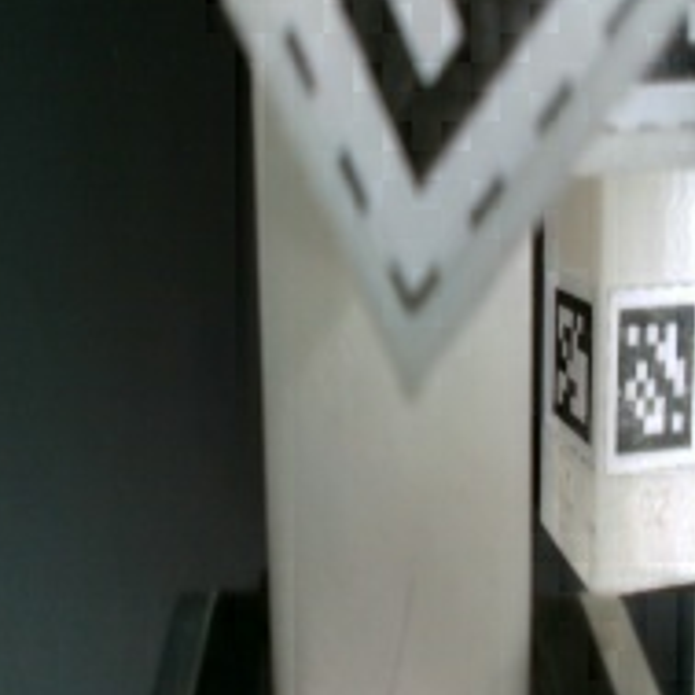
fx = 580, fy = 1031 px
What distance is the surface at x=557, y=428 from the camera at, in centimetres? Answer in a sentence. In this image, the depth of the surface at x=557, y=428 is roughly 15.5 centimetres.
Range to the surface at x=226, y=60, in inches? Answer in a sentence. The camera sees the surface at x=226, y=60 at a depth of 6.1 inches.
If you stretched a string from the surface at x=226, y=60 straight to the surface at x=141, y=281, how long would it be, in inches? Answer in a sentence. In the real scene, the surface at x=226, y=60 and the surface at x=141, y=281 are separated by 1.6 inches, point to point.
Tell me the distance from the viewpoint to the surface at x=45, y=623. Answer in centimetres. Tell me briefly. The depth of the surface at x=45, y=623 is 16.8 centimetres.
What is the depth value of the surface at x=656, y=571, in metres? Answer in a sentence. The camera sees the surface at x=656, y=571 at a depth of 0.139 metres.
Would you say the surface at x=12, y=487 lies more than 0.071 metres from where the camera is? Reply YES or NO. YES.
